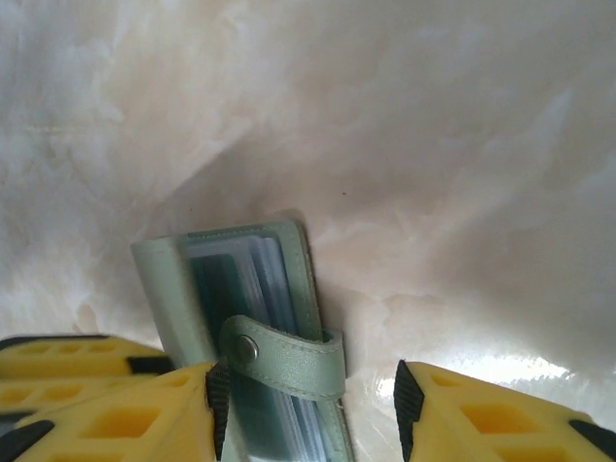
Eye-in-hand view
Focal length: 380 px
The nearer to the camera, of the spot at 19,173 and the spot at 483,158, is the spot at 483,158.
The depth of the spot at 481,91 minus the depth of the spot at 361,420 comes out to -4.6 cm.
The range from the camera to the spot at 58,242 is 23.7 cm.
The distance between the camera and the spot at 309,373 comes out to 12.1 cm.
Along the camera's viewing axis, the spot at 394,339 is 12.3 cm out.
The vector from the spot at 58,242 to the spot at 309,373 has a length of 19.8 cm.
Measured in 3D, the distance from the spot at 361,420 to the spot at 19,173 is 25.3 cm.
